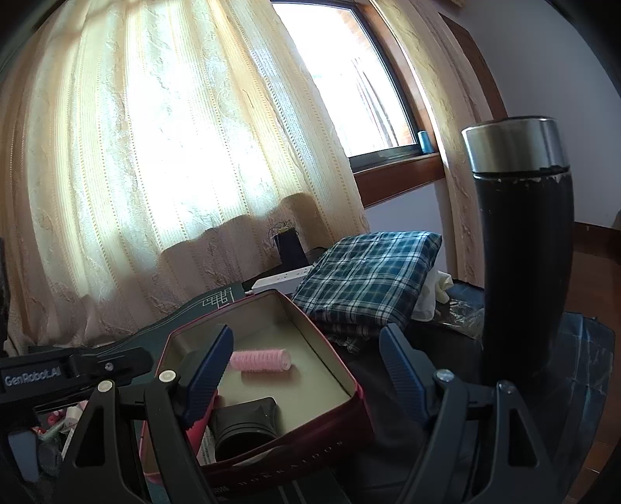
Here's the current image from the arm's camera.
**Question:** Estimate the camera's range to the roller near (260, 359).
1. 16.4 inches 2. 5.7 inches 3. 27.7 inches 4. 9.7 inches
**Answer:** 4.

**Question:** Could you work out the distance between the spot at pixel (388, 118) and the roller near (260, 359)?
1. 44.7 inches 2. 90.0 inches
**Answer:** 1.

**Question:** Could you check if the spot at pixel (463, 363) is closer to the camera than 4 inches?
1. No 2. Yes
**Answer:** 1.

**Question:** Along the viewing direction, how far away is the spot at pixel (192, 213)?
1. 36.2 inches 2. 20.7 inches
**Answer:** 2.

**Question:** Camera distance of the spot at pixel (122, 204)?
1. 16.7 inches 2. 32.9 inches
**Answer:** 1.

**Question:** Estimate the distance that separates the spot at pixel (463, 363) and the spot at pixel (122, 204).
1. 49.9 inches 2. 26.4 inches 3. 94.4 inches 4. 178.5 inches
**Answer:** 2.

**Question:** What is the distance between the camera and the spot at pixel (453, 380)?
1. 1.7 inches 2. 2.6 inches
**Answer:** 2.

